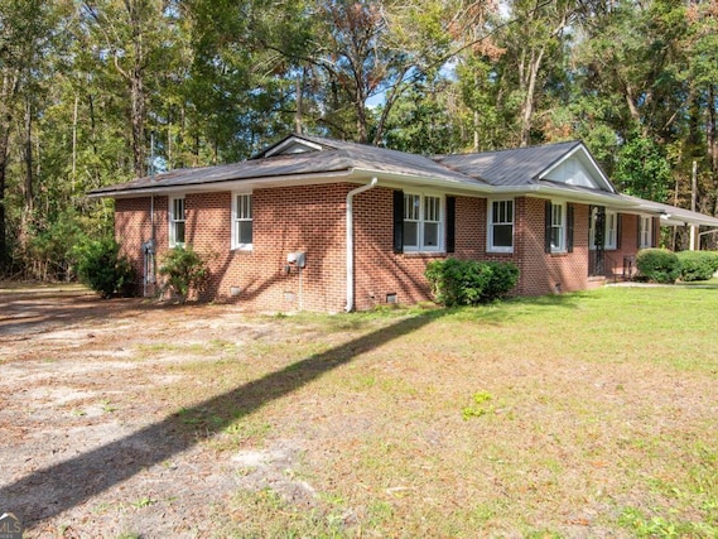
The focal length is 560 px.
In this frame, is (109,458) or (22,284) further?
(22,284)

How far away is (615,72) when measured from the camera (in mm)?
33339

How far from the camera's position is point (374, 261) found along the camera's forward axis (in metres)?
11.5

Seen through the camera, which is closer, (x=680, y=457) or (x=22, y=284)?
(x=680, y=457)

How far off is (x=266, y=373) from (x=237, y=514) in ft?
10.7

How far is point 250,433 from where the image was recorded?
4.33 m

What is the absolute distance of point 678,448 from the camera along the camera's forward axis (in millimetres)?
4072

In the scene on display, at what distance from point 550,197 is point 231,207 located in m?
8.20

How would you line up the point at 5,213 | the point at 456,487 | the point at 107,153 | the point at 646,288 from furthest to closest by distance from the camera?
the point at 107,153 → the point at 5,213 → the point at 646,288 → the point at 456,487

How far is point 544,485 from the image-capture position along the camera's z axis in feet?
11.4

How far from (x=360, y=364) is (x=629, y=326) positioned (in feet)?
17.5

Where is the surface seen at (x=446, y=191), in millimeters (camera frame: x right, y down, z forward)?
(2047, -1843, 13209)

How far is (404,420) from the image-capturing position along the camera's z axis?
4.67m

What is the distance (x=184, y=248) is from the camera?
530 inches

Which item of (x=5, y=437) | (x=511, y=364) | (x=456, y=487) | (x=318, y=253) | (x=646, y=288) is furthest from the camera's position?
(x=646, y=288)

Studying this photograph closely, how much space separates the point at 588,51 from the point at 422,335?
1092 inches

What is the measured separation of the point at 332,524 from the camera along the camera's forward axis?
2986 mm

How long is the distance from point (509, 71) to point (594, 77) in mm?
5589

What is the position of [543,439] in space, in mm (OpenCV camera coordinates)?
(1389, 1285, 4249)

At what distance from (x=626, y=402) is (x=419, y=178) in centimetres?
697

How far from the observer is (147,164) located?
100ft

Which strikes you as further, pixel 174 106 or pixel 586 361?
pixel 174 106

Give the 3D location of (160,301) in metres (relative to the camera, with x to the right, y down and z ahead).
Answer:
(-4.95, 0.79, 13.84)
